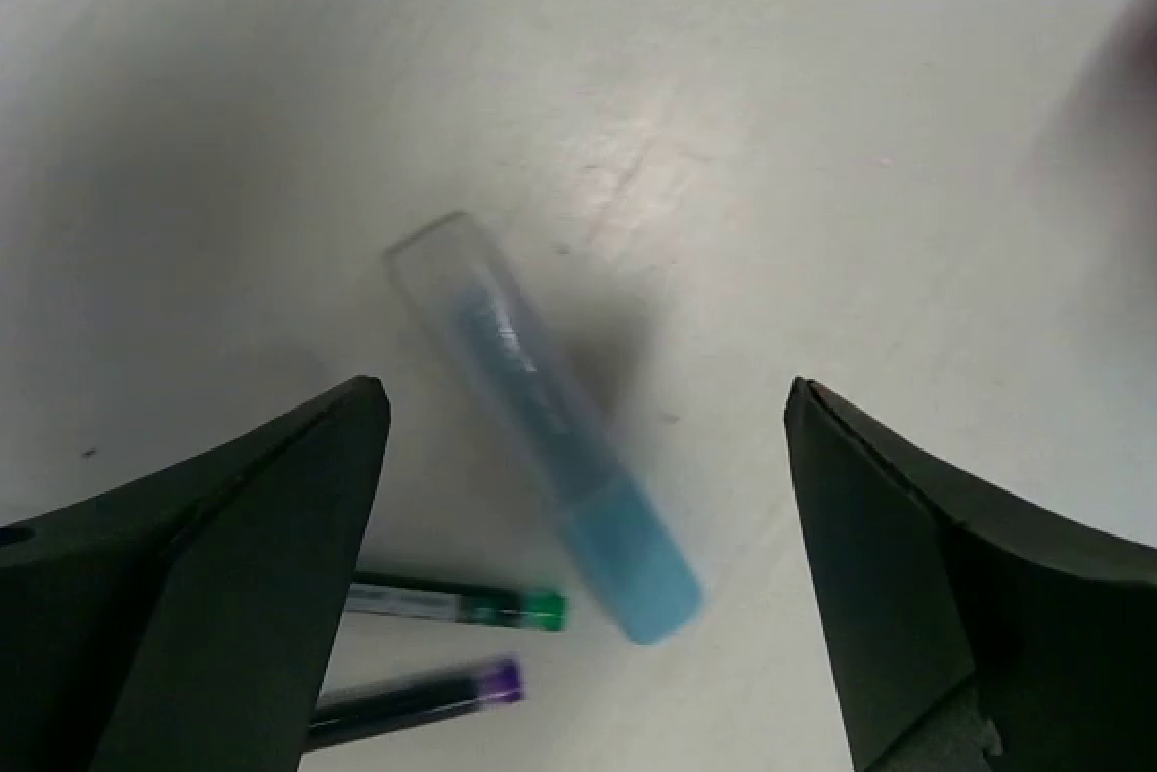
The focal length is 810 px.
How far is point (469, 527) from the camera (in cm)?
20.6
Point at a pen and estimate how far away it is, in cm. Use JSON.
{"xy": [347, 717], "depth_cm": 20.2}
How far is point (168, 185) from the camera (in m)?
0.177
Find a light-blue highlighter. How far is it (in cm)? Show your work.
Pixel: (451, 271)
Opposite edges: (423, 230), (679, 628)
Size in pixels = sqrt((679 - 423)**2 + (628 - 230)**2) = 473 px
True size ~ 12.0 cm
Depth = focal length * true size / size in pixels = 810 * 12.0 / 473 = 20.5 cm
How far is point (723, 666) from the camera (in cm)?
23.1
